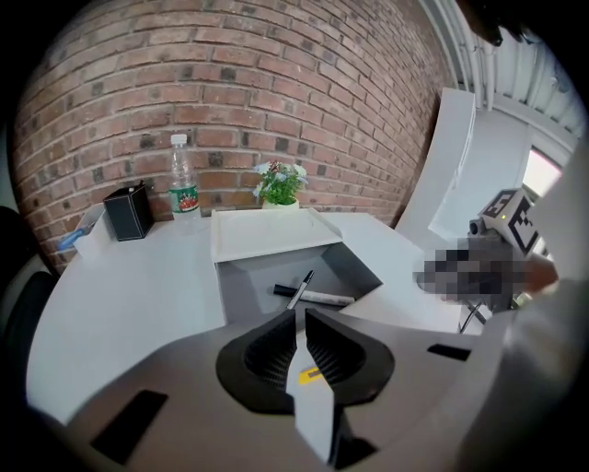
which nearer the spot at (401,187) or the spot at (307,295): spot at (307,295)
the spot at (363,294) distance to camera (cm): 24
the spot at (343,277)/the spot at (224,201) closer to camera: spot at (343,277)
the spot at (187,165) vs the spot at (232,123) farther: spot at (232,123)
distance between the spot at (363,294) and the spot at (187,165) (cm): 45
